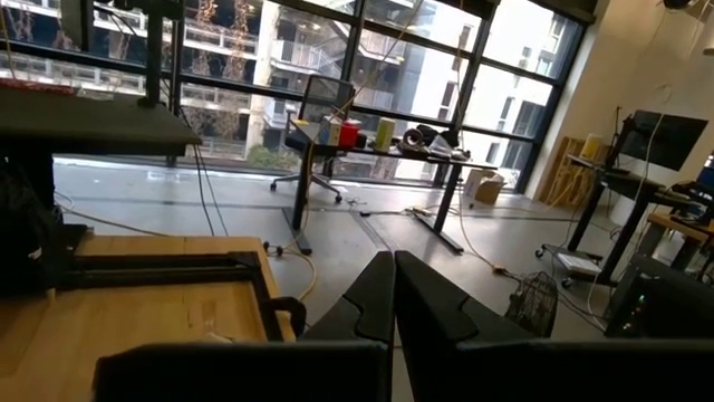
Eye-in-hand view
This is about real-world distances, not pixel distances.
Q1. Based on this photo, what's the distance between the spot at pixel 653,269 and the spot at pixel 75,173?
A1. 4.20 meters

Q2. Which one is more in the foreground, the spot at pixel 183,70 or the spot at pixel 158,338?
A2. the spot at pixel 158,338

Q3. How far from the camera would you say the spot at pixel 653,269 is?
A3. 2.23 meters

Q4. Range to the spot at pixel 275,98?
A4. 3.53 meters

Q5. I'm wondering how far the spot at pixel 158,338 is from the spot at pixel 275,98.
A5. 3.28 meters

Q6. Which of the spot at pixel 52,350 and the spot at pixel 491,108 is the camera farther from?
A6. the spot at pixel 491,108

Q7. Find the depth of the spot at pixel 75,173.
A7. 2.85 meters

